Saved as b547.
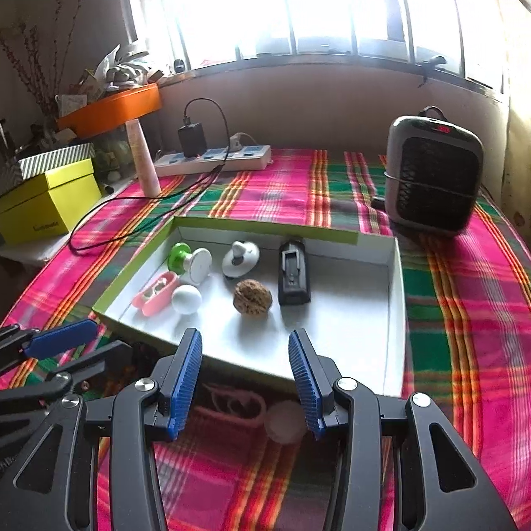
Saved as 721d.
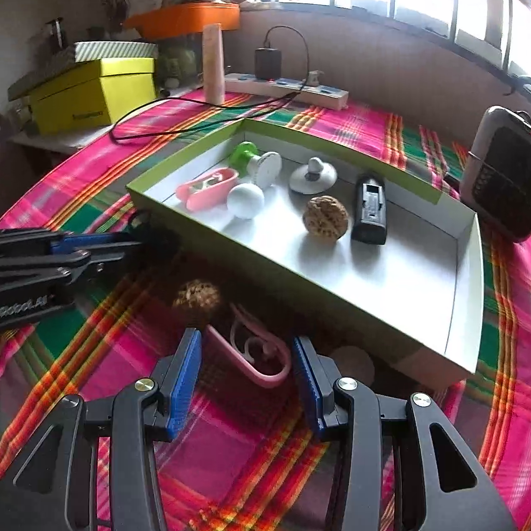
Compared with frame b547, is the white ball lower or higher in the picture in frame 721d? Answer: higher
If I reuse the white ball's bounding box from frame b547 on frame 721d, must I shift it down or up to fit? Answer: up
